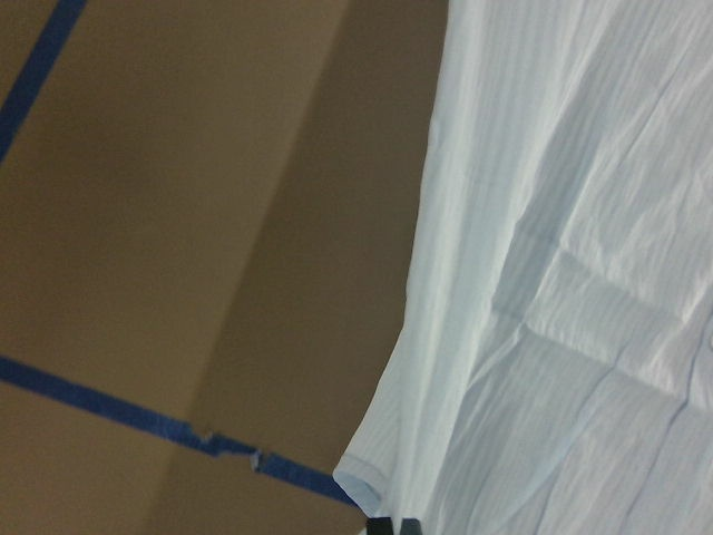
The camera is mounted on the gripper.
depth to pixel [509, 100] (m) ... 0.249
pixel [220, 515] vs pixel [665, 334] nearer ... pixel [220, 515]
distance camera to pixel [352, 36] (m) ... 0.240
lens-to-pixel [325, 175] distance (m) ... 0.239
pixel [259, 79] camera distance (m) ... 0.232
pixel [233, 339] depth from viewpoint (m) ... 0.232
